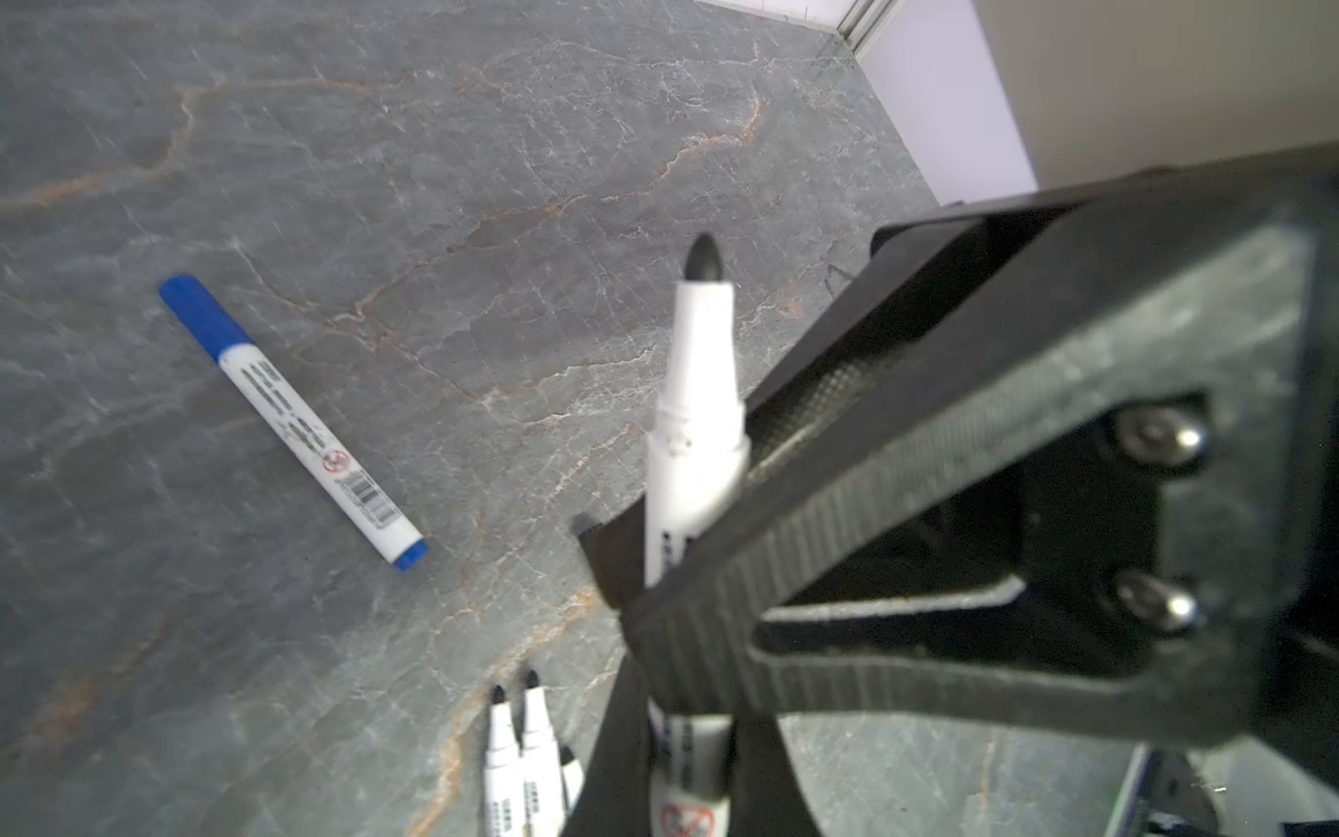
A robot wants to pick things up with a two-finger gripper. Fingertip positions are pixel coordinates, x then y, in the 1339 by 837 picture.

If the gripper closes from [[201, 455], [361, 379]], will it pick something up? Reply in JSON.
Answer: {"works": true}

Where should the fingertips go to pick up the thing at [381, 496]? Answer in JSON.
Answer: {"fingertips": [[249, 456], [344, 401]]}

